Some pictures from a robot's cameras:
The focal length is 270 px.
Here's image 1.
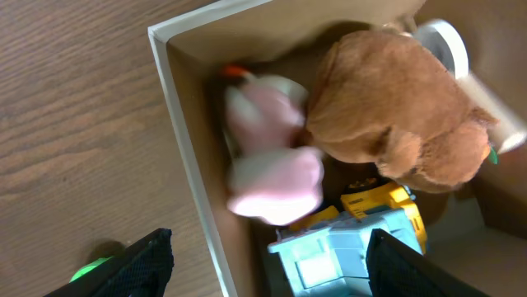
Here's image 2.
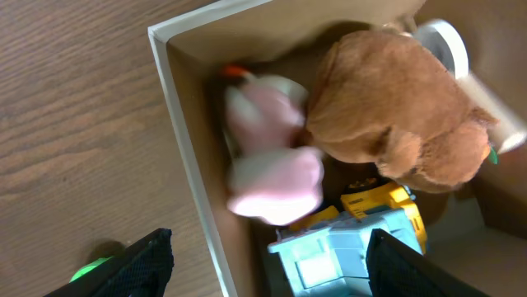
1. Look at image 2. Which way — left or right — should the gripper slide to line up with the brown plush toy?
right
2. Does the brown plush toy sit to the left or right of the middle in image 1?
right
